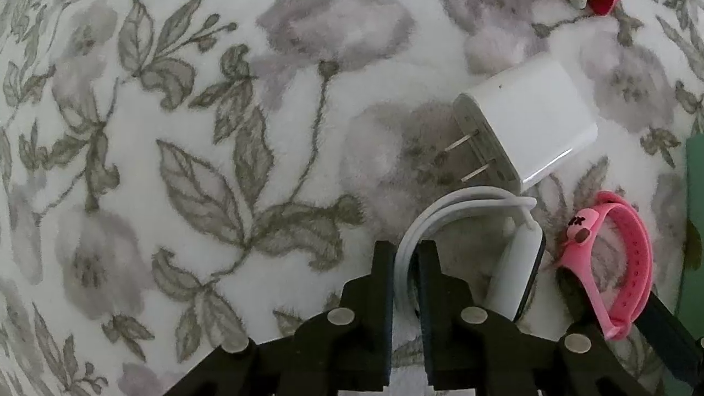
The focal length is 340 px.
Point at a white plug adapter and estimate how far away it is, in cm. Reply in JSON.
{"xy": [525, 117], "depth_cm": 11.2}
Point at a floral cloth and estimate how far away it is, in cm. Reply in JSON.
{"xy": [219, 50], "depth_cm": 13.1}
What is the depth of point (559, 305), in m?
0.13
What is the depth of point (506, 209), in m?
0.12
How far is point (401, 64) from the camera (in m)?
0.14
